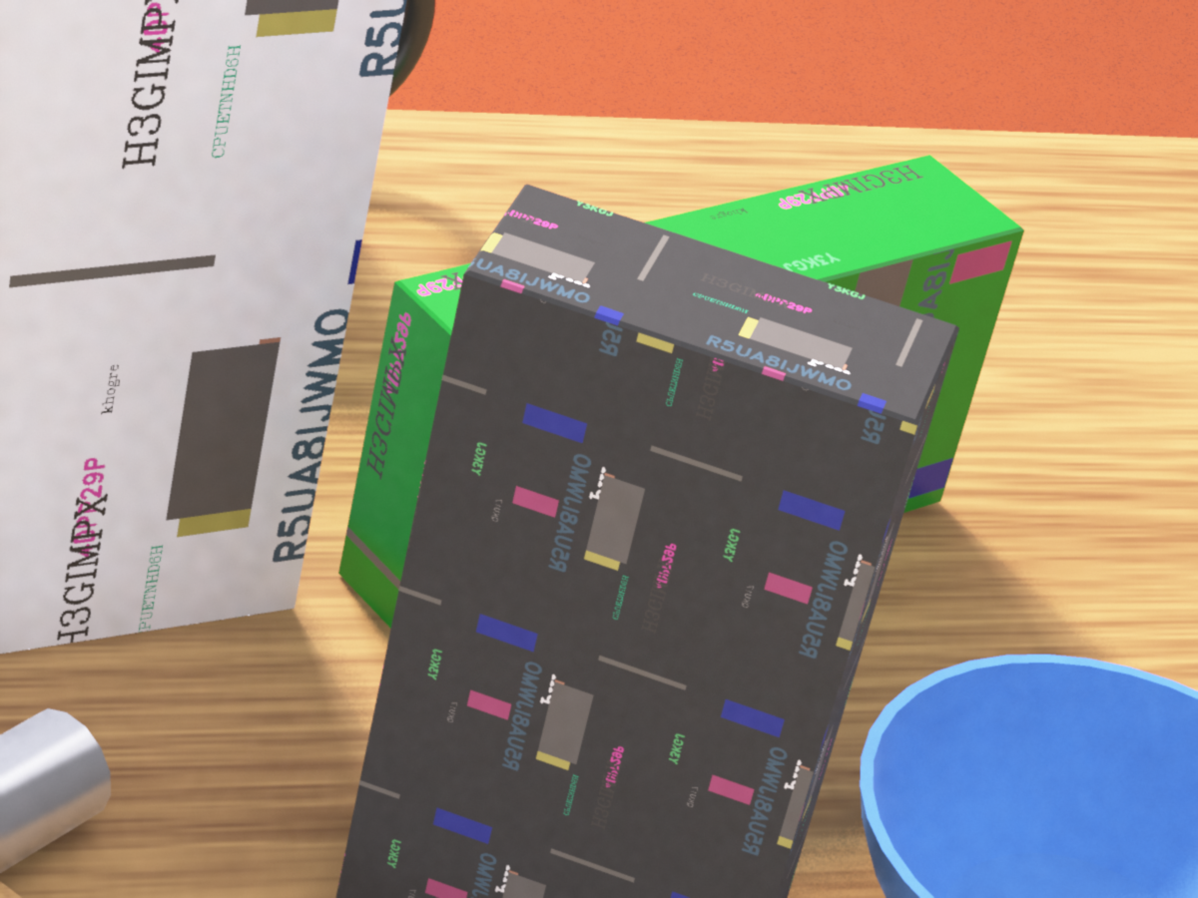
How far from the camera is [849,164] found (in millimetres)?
1139

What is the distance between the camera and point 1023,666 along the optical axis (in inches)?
34.23

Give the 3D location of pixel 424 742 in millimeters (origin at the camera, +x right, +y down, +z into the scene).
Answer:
(-38, 64, 782)

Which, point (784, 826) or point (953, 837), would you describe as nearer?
point (784, 826)

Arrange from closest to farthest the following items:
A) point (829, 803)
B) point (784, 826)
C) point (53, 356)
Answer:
point (784, 826) → point (53, 356) → point (829, 803)

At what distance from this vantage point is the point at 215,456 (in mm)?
858

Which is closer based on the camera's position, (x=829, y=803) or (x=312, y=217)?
(x=312, y=217)

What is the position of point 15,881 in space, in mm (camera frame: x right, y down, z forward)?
(-130, 97, 804)

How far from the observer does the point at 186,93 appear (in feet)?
2.592

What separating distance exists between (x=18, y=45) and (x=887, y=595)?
304mm

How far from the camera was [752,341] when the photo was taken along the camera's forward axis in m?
0.716

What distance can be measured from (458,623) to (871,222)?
21.8 centimetres

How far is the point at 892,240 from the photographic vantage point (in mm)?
925

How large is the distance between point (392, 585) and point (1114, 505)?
0.748 feet

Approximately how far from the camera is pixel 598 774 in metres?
0.772

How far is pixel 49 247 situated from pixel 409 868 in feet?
0.523

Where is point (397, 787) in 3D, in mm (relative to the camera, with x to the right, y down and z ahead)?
(-44, 74, 791)

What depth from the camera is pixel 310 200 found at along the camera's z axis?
82.4 cm

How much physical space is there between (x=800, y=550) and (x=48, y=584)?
21.7cm

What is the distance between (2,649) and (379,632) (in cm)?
9.6

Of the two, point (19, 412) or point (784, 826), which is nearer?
point (784, 826)

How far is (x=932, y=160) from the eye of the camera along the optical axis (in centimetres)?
96.3

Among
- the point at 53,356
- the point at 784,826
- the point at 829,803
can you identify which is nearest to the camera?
the point at 784,826
